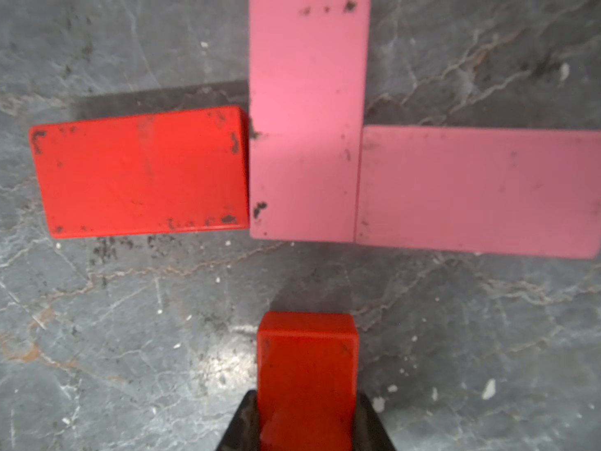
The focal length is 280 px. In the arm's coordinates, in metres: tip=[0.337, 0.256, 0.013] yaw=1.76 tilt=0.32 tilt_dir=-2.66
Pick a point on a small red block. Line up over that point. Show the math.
Small red block: at (306, 354)
Spot straight below the gripper: (309, 404)
Gap right in the image ≈ -0.001 m
Gap up in the image ≈ 0.023 m
Image right, in the arm's axes = (cos(yaw), sin(yaw)) = (cos(1.76), sin(1.76)) = (-0.188, 0.982)
Image up, in the arm's axes = (-sin(yaw), cos(yaw)) = (-0.982, -0.188)
Move = gap right × image right + gap up × image up = -0.001 × (-0.188, 0.982) + 0.023 × (-0.982, -0.188) = (-0.022, -0.005) m
New position = tip + move = (0.337, 0.256) + (-0.022, -0.005) = (0.315, 0.251) m
Length of the move = √((-0.022)² + (-0.005)²) = 0.023 m
Lined up to begin with (within 0.02 m)? 0.023 ≥ 0.02, so no
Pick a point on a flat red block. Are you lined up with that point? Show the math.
Flat red block: at (140, 170)
Spot straight below the gripper: (309, 404)
Gap right in the image ≈ -0.046 m
Gap up in the image ≈ 0.072 m
Image right, in the arm's axes = (cos(yaw), sin(yaw)) = (cos(1.76), sin(1.76)) = (-0.188, 0.982)
Image up, in the arm's axes = (-sin(yaw), cos(yaw)) = (-0.982, -0.188)
Move = gap right × image right + gap up × image up = -0.046 × (-0.188, 0.982) + 0.072 × (-0.982, -0.188) = (-0.062, -0.059) m
New position = tip + move = (0.337, 0.256) + (-0.062, -0.059) = (0.275, 0.197) m
Length of the move = √((-0.062)² + (-0.059)²) = 0.086 m
Lined up (within 0.02 m)? 0.086 ≥ 0.02, so no
